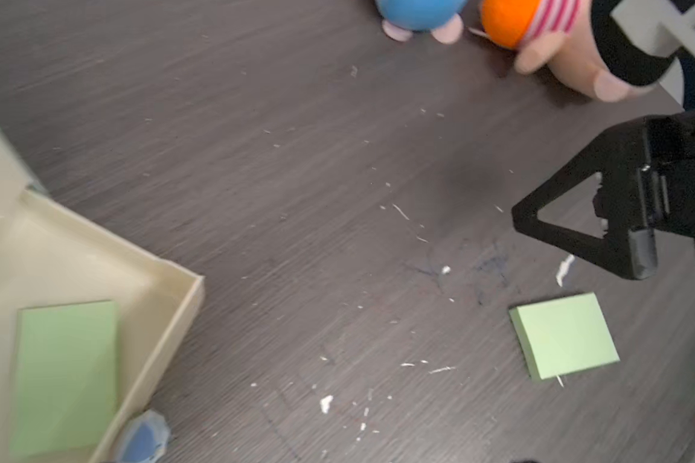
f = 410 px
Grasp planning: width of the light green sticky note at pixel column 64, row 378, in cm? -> approximately 5.9 centimeters
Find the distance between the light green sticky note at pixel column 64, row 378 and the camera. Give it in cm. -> approximately 23.8 centimeters
